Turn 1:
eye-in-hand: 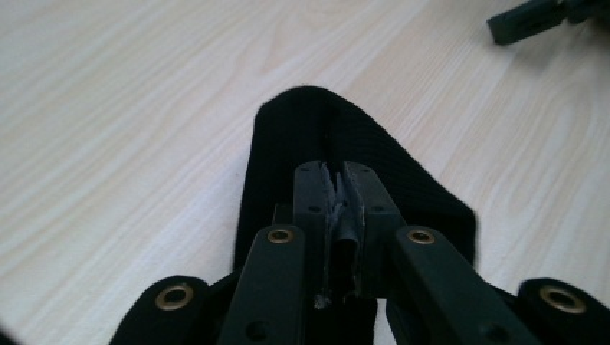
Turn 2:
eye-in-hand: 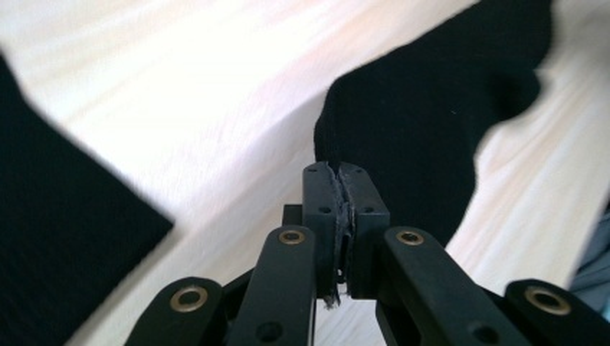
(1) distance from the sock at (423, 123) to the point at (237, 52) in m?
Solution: about 0.110 m
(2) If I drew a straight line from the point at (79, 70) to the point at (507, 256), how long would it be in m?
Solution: about 0.232 m
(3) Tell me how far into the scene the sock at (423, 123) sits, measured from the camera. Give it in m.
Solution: about 0.176 m
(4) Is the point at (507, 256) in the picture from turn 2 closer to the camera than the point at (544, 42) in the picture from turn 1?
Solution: yes
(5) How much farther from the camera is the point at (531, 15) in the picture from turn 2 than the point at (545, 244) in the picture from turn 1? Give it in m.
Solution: 0.061 m
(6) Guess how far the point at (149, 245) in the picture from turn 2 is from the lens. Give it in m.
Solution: about 0.127 m
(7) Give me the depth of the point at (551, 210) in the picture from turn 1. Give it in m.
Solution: about 0.178 m
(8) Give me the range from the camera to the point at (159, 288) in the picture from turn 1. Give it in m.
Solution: about 0.059 m
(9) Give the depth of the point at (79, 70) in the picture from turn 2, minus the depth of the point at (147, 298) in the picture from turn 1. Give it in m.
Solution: 0.091 m
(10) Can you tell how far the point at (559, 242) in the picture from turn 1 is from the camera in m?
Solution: about 0.170 m
